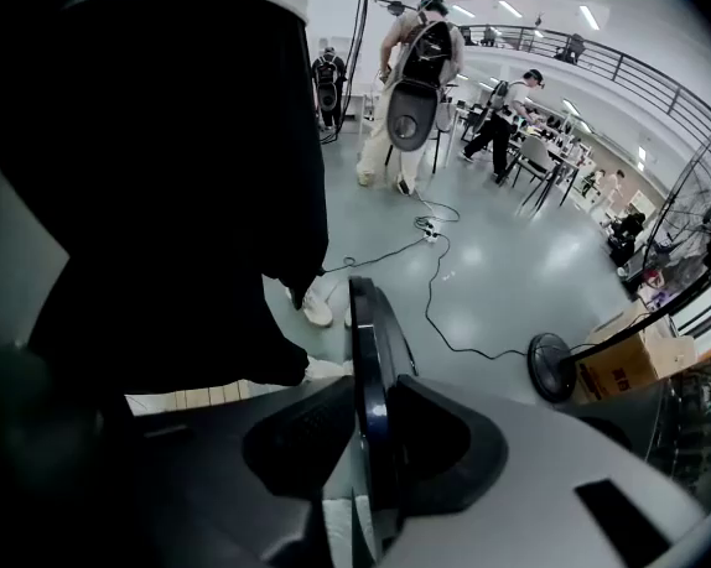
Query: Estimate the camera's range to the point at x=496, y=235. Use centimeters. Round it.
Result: 128 centimeters
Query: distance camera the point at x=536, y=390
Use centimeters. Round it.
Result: 63 centimeters
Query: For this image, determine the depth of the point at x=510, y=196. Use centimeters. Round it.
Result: 173 centimeters
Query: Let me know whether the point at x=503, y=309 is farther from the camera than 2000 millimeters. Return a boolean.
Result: false
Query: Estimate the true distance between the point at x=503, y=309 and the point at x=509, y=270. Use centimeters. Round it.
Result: 38 centimeters
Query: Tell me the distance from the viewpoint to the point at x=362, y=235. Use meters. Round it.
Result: 1.22 meters
